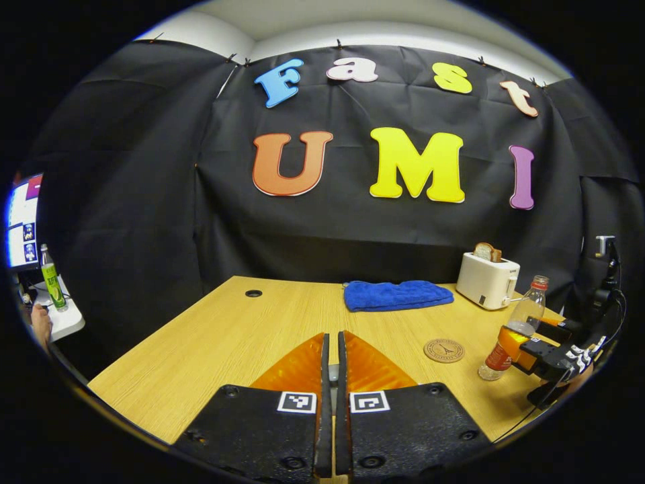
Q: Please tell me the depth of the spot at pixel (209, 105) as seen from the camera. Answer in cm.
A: 71.2 centimetres
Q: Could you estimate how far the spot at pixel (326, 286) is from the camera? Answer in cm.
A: 71.4 centimetres
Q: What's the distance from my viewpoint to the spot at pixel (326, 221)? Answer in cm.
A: 70.2 centimetres
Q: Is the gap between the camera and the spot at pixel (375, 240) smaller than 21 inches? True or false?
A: false
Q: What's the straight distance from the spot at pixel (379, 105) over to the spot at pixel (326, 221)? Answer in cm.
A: 55.6 centimetres
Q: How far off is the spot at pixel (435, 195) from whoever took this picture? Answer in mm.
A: 632 millimetres
